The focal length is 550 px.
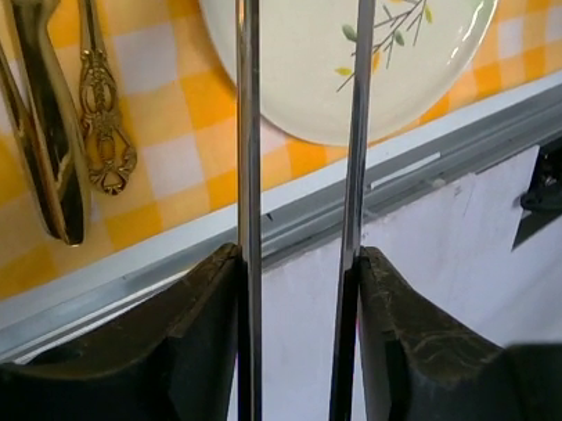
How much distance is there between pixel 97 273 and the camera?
0.269 meters

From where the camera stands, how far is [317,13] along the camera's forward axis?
26.2 cm

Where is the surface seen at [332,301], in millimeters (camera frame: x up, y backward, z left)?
(-65, -392, -38)

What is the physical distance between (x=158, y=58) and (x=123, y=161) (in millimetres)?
48

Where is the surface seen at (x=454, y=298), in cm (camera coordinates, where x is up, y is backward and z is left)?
(-8.3, -50.8, -16.5)

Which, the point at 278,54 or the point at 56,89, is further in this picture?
the point at 278,54

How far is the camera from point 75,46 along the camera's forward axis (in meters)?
0.212

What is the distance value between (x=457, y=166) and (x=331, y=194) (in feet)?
0.440

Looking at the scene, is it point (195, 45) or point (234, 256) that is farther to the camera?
point (195, 45)

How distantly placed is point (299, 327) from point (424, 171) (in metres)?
0.146

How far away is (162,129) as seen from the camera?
0.815 ft

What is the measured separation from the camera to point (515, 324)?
64.0 cm

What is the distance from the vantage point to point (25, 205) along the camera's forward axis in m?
0.227

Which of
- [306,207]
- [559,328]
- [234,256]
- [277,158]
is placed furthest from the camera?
[559,328]

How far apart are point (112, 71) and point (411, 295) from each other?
0.170 meters

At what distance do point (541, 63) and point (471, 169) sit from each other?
95mm

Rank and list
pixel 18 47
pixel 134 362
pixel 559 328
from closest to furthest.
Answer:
pixel 134 362
pixel 18 47
pixel 559 328

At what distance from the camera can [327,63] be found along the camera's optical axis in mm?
279

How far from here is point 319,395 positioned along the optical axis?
0.439 metres

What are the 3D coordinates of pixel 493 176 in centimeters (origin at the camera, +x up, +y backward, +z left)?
(2.9, -44.5, -17.9)

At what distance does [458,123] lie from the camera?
0.389 metres

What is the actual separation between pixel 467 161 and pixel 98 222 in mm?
295

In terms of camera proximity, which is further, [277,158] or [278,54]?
[277,158]
